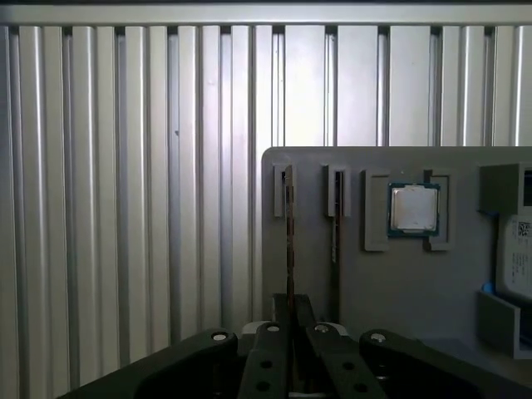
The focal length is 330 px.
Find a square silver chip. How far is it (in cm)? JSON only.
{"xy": [414, 201], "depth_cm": 22.8}
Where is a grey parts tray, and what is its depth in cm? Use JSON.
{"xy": [412, 287], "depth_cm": 24.3}
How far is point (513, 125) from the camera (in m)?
0.243
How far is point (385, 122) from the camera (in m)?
0.245
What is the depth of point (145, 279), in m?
0.251
